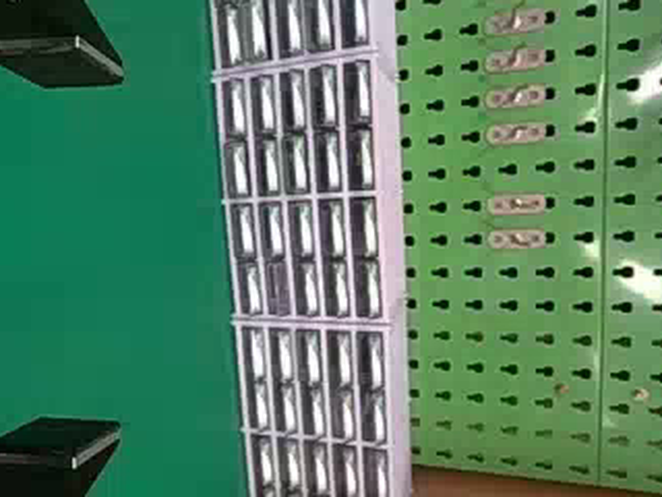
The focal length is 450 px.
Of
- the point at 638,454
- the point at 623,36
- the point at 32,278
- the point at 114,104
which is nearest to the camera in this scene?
the point at 32,278

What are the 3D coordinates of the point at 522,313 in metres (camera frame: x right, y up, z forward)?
(0.283, -0.097, 0.654)

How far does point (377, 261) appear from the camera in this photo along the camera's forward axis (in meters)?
0.558

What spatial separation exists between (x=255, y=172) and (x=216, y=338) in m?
0.224

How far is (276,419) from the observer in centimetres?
62.0

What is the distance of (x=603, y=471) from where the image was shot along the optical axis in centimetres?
64.6

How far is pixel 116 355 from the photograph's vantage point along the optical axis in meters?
0.440

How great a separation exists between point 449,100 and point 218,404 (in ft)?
1.754

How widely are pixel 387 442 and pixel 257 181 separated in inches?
14.93

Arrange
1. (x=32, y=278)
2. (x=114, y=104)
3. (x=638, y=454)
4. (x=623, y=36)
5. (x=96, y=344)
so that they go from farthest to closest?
(x=638, y=454), (x=623, y=36), (x=114, y=104), (x=96, y=344), (x=32, y=278)

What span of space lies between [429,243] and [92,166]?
46.3 cm

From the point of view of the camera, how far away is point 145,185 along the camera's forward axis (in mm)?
488

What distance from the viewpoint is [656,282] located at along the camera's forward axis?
0.593 metres

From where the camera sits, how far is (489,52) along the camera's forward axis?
0.624 meters

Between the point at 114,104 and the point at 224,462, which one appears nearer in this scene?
the point at 114,104

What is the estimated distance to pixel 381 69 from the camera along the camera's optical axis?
0.560 meters

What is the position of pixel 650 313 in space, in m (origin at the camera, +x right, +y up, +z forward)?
(0.440, -0.090, 0.600)

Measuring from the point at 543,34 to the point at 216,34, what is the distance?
17.27 inches

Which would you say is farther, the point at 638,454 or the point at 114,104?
the point at 638,454

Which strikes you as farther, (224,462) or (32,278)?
(224,462)

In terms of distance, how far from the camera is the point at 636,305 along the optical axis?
60.4 centimetres

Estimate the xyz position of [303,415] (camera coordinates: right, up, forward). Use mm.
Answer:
(-38, -227, 606)

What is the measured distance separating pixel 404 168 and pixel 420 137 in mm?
52
